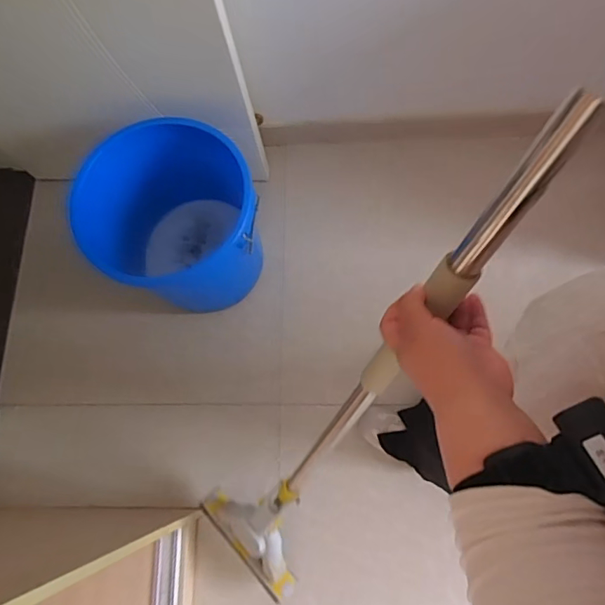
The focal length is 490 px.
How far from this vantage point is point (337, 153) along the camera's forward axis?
1.481 m

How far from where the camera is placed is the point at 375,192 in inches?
59.33

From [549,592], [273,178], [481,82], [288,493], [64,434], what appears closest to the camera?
[549,592]

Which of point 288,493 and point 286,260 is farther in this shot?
point 286,260

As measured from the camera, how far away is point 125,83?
3.636 ft

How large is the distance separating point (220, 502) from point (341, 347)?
1.592 ft

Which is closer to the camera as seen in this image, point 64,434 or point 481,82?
point 481,82

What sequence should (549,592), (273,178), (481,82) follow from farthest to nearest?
(273,178) > (481,82) > (549,592)

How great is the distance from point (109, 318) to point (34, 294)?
0.685 ft

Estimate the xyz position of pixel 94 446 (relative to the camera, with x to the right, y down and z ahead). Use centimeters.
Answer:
(-54.4, 37.7, 129.3)

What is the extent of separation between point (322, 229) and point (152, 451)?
782 mm

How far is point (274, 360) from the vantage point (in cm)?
131.8

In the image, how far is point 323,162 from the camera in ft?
4.857

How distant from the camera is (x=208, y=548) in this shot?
1.202 metres

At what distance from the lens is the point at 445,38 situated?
105.7 centimetres

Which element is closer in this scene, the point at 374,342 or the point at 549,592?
the point at 549,592

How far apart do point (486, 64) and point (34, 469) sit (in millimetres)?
1493

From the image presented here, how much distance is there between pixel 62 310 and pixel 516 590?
1.339 metres

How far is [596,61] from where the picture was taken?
107.1cm

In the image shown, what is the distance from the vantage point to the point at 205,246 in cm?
134.3

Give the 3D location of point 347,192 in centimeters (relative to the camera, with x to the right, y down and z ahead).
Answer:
(13.8, -33.9, 150.0)

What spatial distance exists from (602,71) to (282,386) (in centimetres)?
107.4

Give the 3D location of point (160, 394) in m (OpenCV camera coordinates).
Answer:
(-0.381, 0.247, 1.321)
